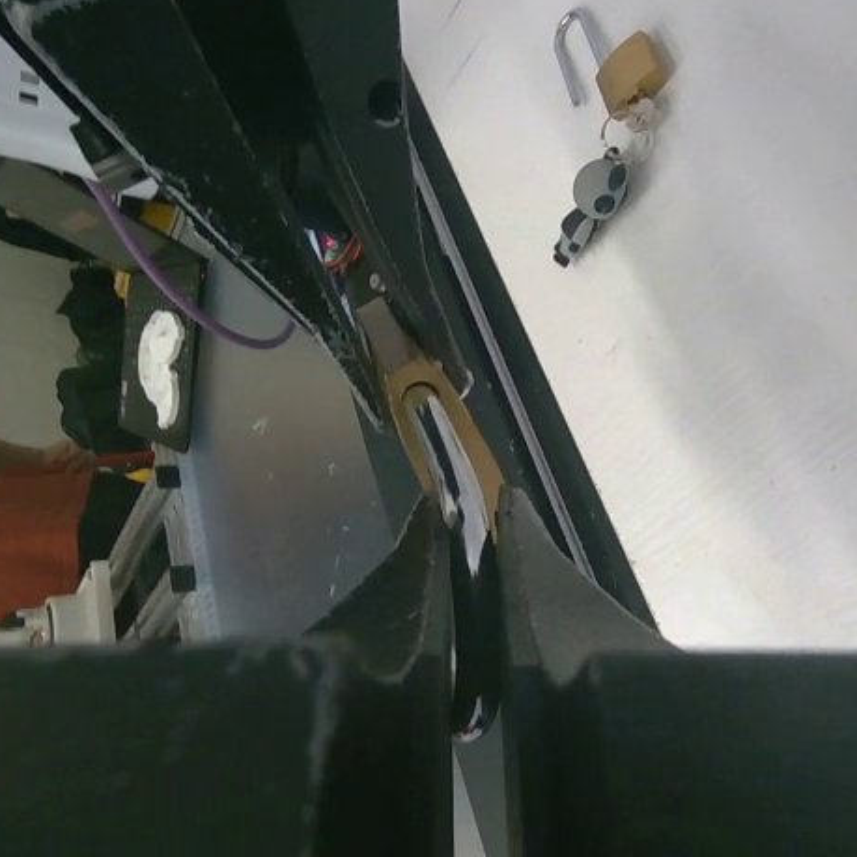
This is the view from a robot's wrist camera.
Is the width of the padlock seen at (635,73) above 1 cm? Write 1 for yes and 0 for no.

1

